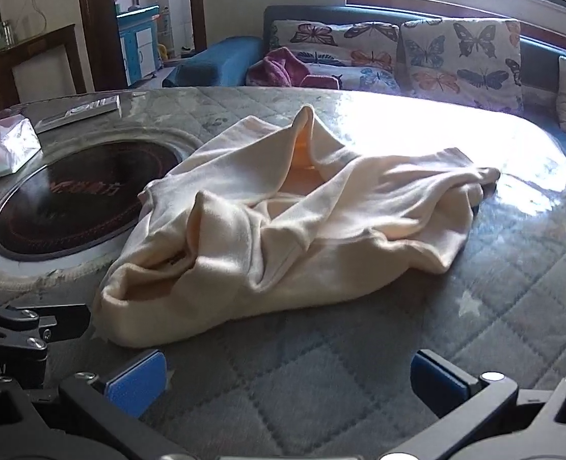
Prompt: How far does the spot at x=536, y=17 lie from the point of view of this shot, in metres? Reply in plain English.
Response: From the viewpoint of this photo, the spot at x=536, y=17 is 1.856 metres away.

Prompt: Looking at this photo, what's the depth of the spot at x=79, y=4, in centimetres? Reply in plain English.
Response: The estimated depth of the spot at x=79, y=4 from the camera is 186.2 centimetres.

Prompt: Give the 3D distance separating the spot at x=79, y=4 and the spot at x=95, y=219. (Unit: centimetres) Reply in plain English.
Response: From the spot at x=79, y=4 to the spot at x=95, y=219 it is 239.7 centimetres.

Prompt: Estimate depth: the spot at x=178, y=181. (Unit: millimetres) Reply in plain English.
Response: From the lens, the spot at x=178, y=181 is about 325 millimetres away.

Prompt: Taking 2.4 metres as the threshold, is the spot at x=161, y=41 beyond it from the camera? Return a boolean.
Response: true

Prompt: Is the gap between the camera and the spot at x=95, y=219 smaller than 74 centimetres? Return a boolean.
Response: true

